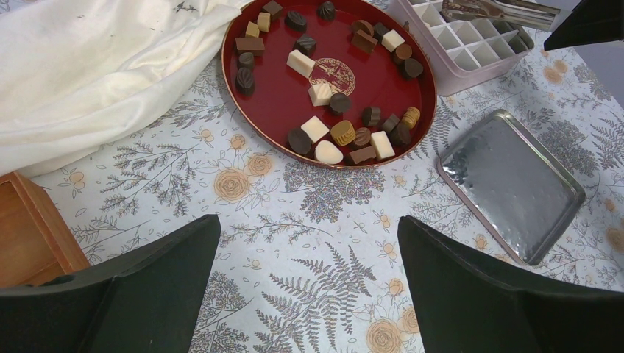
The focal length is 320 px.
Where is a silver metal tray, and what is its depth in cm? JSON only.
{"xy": [523, 195], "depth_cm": 45.1}
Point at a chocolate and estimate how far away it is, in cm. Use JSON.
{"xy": [295, 21], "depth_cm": 45.4}
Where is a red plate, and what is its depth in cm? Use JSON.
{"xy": [276, 109], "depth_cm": 40.6}
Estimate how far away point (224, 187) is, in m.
0.357
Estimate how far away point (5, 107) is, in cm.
30.6
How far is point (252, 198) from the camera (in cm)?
36.0
